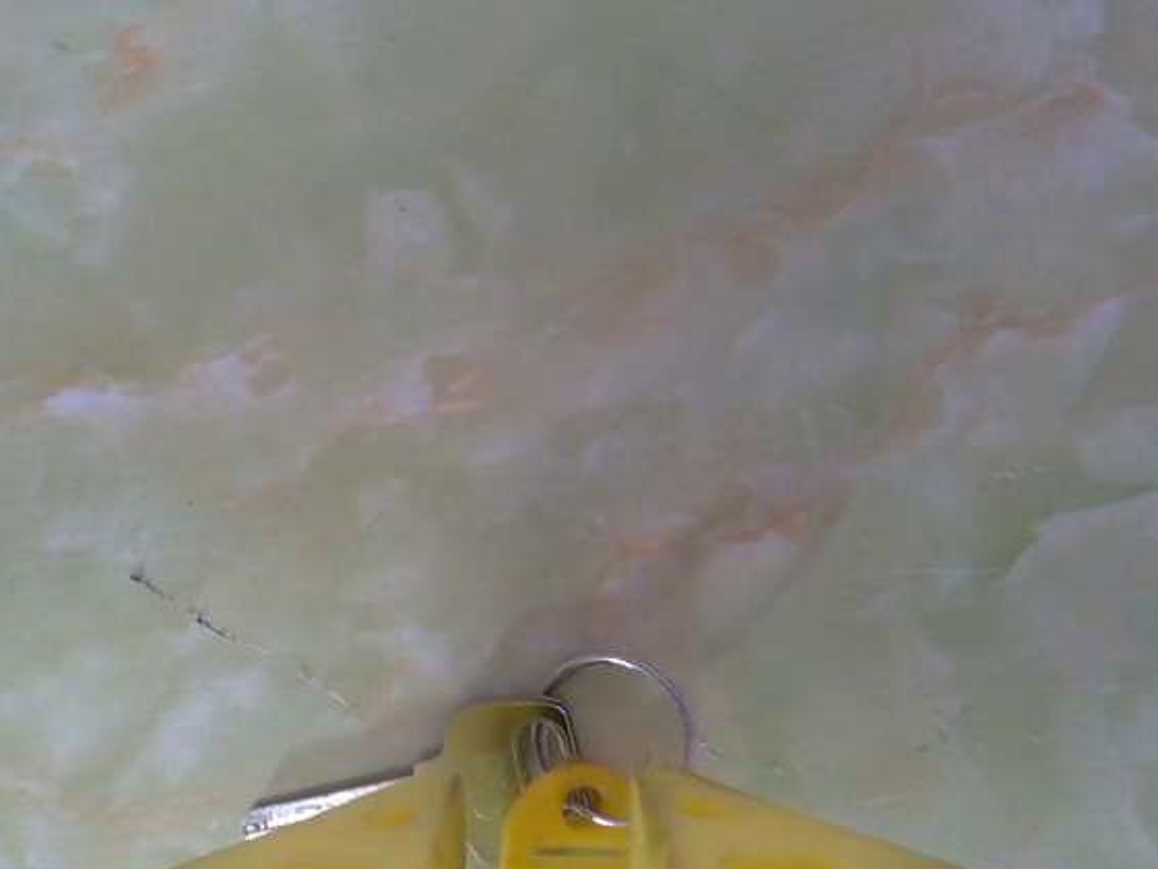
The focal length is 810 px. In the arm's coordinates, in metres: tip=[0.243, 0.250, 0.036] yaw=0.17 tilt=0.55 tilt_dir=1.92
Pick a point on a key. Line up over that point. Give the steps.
Key: at (484, 748)
Where the gripper would land: (565, 763)
Gap right in the image ≈ -0.012 m
Gap up in the image ≈ 0.002 m
Image right, in the arm's axes = (cos(yaw), sin(yaw)) = (cos(0.17), sin(0.17)) = (0.986, 0.169)
Image up, in the arm's axes = (-sin(yaw), cos(yaw)) = (-0.169, 0.986)
Move = gap right × image right + gap up × image up = -0.012 × (0.986, 0.169) + 0.002 × (-0.169, 0.986) = (-0.012, 0.000) m
New position = tip + move = (0.243, 0.250) + (-0.012, 0.000) = (0.231, 0.250) m
Distance to move = √((-0.012)² + 0.000²) = 0.012 m
Lined up before moving (within 0.02 m)? 0.012 < 0.02, so yes
